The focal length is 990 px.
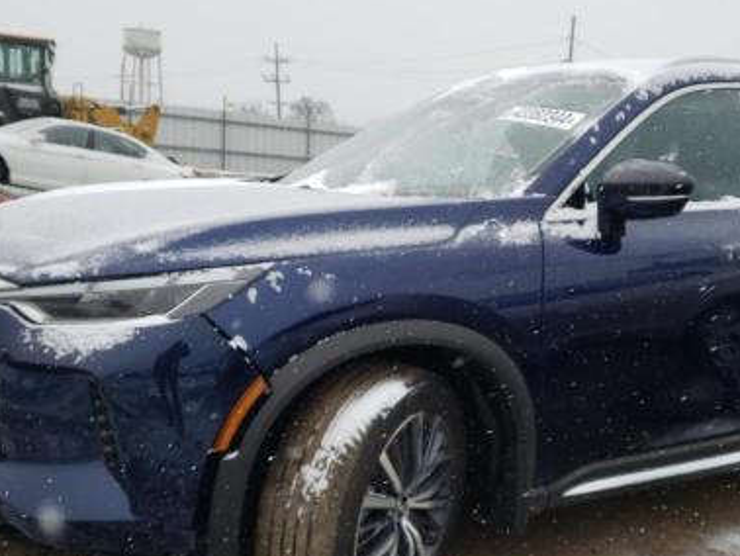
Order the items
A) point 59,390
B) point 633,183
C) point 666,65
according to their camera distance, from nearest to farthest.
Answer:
point 59,390
point 633,183
point 666,65

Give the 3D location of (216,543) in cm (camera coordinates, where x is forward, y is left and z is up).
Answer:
(241, 37, -64)

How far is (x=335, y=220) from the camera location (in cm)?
260

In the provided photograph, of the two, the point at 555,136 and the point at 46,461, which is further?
the point at 555,136

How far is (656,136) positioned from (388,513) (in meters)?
1.48

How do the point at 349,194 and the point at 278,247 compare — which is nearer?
the point at 278,247

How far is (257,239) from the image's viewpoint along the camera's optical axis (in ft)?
8.10

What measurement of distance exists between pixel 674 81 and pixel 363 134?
122cm

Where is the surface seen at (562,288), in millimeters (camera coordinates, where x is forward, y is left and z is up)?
(2809, -551, -30)

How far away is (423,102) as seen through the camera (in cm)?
389

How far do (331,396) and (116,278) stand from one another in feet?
1.94

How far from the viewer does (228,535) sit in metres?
2.42

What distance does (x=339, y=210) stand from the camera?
2.64 metres

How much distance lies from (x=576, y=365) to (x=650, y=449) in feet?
1.55

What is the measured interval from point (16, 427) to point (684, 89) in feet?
7.46

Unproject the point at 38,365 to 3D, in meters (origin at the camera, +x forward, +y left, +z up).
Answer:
(2.36, 0.76, -0.20)

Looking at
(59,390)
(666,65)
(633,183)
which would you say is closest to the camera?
(59,390)

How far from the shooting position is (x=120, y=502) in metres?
2.34

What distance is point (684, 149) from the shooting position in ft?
10.6

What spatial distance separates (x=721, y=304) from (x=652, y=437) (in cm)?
49

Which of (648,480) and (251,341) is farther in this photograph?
(648,480)

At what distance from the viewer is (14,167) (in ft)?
54.8

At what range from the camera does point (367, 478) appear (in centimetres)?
249
